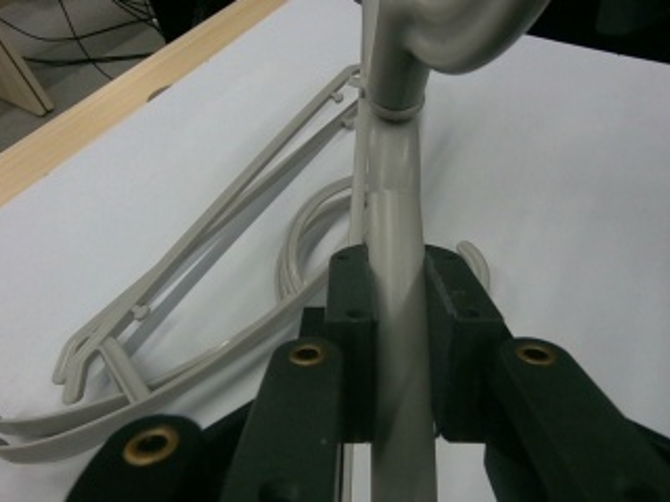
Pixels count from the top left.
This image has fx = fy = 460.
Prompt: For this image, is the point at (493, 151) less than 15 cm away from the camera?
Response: No.

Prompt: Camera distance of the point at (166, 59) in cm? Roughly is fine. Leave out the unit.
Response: 52

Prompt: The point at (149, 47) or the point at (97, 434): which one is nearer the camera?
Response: point at (97, 434)

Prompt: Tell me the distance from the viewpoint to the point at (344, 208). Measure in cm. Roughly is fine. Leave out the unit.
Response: 34

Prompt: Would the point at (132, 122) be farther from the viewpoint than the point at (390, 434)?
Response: Yes.

